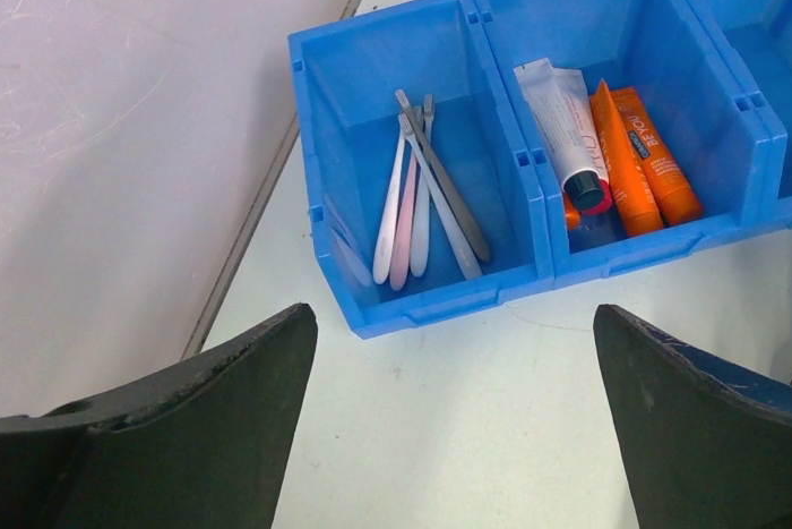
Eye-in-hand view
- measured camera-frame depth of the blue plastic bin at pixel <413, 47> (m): 0.430
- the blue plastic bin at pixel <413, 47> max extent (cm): 25.9
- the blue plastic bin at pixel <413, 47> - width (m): 0.151
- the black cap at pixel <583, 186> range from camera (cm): 36.9
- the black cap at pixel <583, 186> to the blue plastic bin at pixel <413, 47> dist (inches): 7.8
